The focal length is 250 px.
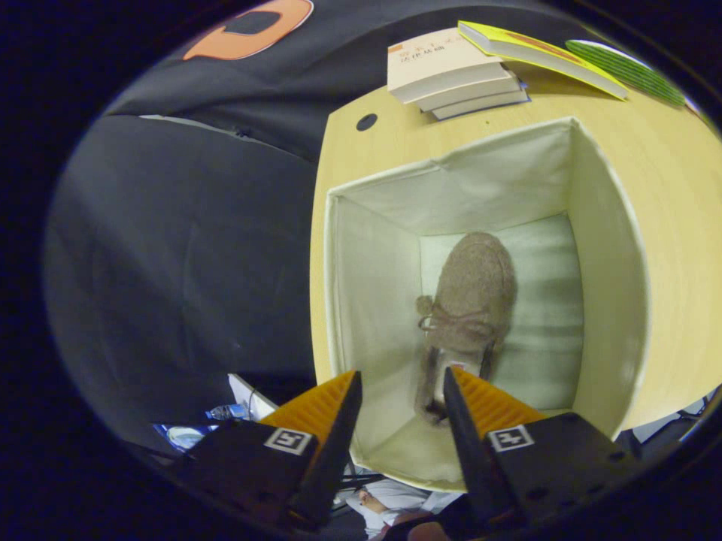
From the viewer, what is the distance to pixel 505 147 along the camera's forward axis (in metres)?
0.115

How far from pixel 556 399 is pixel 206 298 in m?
0.904

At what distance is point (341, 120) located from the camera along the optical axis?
546 millimetres

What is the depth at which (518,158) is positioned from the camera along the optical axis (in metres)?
0.123

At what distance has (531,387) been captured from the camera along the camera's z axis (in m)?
0.184

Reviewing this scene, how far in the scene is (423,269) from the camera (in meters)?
0.307

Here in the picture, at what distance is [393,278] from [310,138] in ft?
2.604

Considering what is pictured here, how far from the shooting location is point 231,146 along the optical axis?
655 millimetres

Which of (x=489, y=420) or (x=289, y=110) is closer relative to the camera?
(x=489, y=420)

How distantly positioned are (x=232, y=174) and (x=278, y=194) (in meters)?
0.201

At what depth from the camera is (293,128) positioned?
0.705 meters

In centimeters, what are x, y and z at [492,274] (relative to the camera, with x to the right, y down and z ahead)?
(12.4, 0.4, 21.1)

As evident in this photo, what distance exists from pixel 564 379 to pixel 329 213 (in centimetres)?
29.3

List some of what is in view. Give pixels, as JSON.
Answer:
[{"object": "fuzzy brown lace-up shoe", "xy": [472, 300]}, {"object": "open cream fabric storage box", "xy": [608, 248]}, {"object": "light wooden table", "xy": [679, 188]}]

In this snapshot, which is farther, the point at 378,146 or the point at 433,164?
the point at 378,146

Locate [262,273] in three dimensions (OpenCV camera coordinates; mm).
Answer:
(-355, 8, 840)

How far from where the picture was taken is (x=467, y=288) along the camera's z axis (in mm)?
226

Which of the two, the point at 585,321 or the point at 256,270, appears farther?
the point at 256,270
